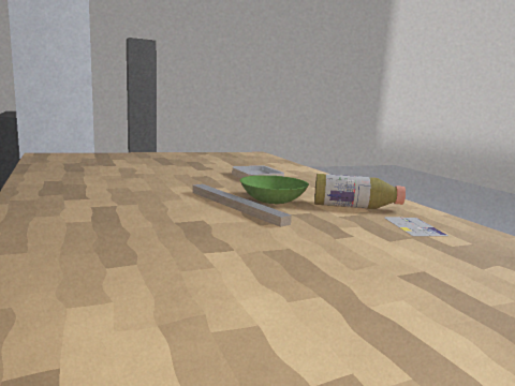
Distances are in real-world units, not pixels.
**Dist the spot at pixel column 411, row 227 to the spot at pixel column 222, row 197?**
28.8 cm

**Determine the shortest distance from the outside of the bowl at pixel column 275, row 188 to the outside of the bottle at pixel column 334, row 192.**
1.1 cm

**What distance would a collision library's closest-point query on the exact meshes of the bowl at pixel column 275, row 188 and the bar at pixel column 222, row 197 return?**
2.2 cm

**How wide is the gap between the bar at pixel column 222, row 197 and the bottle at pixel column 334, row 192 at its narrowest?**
9.9 cm

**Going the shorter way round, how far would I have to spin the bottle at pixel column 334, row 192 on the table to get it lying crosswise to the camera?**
7 deg

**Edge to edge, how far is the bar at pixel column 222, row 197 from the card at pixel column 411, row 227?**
15.6 cm

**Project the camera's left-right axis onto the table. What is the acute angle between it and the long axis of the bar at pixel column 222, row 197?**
50 deg

